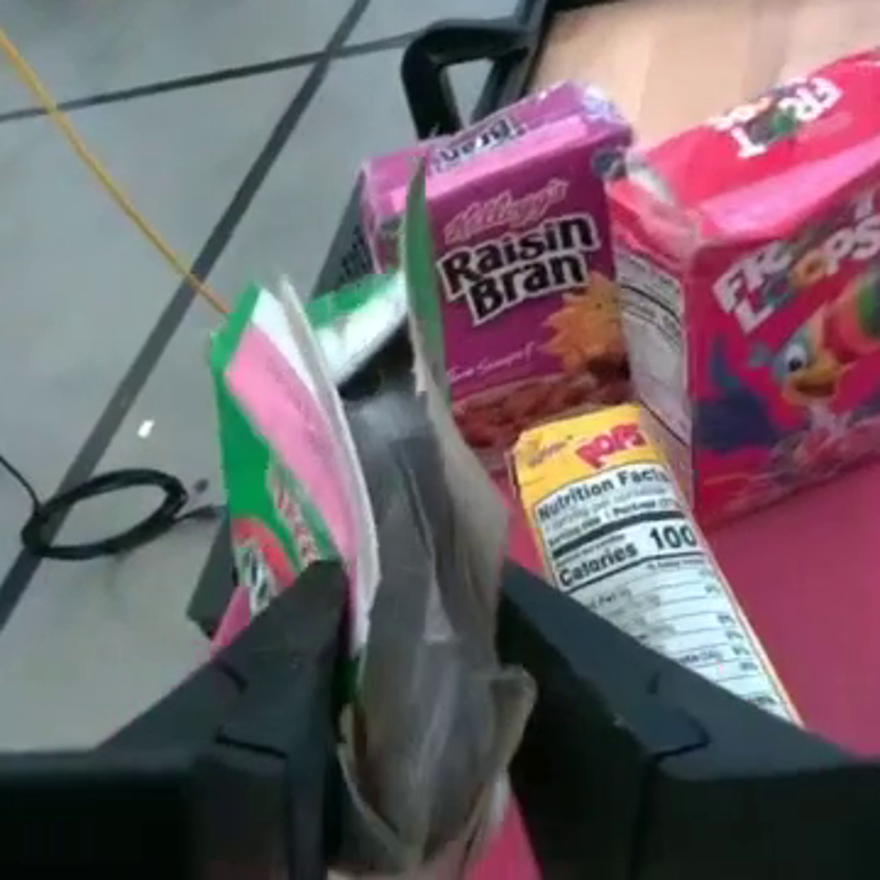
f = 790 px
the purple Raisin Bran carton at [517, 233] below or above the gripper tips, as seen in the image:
above
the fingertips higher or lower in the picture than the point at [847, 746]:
higher
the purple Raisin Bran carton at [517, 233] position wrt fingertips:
right 0.041 meters; up 0.036 meters; forward 0.134 meters
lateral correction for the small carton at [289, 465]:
left
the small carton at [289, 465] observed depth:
0.105 meters
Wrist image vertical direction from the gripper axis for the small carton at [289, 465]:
up
